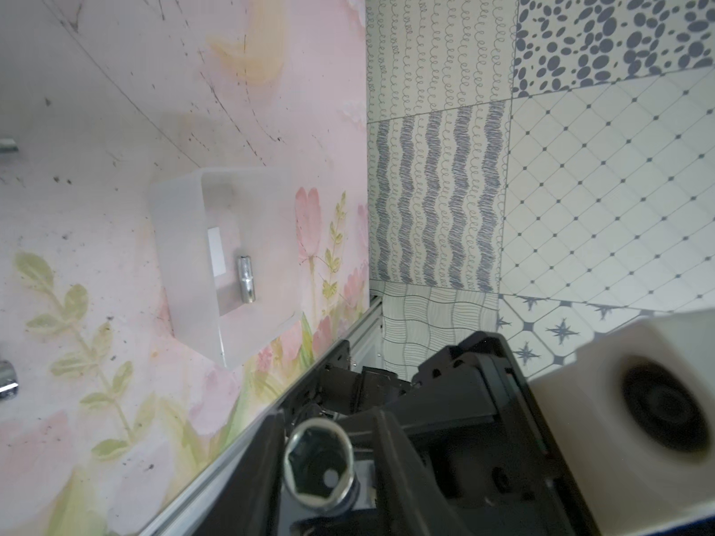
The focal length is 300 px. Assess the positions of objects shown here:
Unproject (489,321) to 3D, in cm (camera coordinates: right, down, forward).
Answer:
(28.4, 11.0, 69.5)

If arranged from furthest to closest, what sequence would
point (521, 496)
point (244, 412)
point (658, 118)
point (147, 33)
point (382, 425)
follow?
point (658, 118), point (244, 412), point (147, 33), point (521, 496), point (382, 425)

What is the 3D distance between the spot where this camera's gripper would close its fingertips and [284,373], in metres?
0.348

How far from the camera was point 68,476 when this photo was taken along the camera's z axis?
0.190 metres

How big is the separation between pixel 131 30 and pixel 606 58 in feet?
2.199

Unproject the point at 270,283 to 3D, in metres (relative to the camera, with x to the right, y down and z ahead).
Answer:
(-0.099, 0.016, 0.328)

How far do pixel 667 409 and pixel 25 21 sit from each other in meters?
0.322

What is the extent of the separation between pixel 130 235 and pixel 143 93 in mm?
105

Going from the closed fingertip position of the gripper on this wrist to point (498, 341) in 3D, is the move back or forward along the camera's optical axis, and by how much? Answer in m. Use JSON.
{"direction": "forward", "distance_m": 0.059}

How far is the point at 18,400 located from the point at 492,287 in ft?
2.329

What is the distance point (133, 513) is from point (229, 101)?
36.0cm

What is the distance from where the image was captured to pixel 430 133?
2.151 ft

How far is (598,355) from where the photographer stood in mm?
96

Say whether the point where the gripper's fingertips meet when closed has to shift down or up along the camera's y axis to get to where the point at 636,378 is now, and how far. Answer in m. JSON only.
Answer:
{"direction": "up", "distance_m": 0.022}

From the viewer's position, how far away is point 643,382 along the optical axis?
0.085m

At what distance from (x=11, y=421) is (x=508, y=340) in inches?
29.43

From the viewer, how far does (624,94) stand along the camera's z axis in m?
0.526

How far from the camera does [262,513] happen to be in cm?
6.4

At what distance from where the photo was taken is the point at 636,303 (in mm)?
585

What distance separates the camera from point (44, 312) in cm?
17.2

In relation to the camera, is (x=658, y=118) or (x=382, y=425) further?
(x=658, y=118)

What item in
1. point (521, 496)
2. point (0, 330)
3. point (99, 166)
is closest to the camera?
point (521, 496)

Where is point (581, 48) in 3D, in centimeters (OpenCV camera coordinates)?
(36.9, -34.4, 53.3)

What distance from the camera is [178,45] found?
23.8 centimetres

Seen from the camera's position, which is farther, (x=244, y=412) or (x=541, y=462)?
(x=244, y=412)

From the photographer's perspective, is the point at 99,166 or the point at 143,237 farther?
the point at 143,237

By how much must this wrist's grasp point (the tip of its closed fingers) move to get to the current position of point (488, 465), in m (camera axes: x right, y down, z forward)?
(0.062, 0.027, 0.034)
